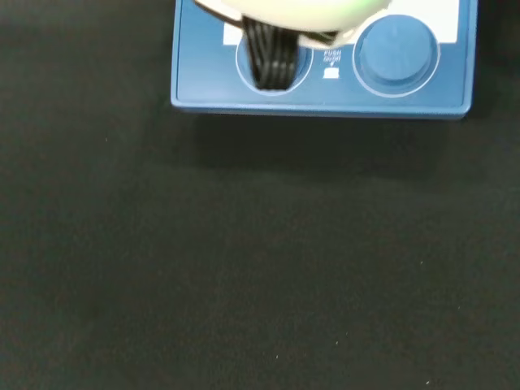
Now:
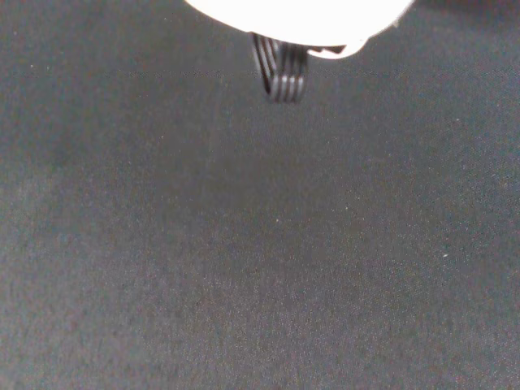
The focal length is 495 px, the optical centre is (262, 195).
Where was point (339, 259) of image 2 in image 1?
out of view
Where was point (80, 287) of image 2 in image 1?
out of view
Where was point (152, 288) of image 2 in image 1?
out of view
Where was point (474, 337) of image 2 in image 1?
out of view
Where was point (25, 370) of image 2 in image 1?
out of view
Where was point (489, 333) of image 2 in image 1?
out of view
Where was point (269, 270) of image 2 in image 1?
out of view
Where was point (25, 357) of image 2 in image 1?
out of view
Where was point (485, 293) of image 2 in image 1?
out of view
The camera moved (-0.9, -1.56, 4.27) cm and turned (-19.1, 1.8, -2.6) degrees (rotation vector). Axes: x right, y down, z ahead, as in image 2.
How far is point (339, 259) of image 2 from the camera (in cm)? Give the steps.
Same point in image 1: out of view, so can't triangulate
Depth ≈ 21.0 cm
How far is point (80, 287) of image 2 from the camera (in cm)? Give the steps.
Same point in image 1: out of view, so can't triangulate
Depth ≈ 22.1 cm
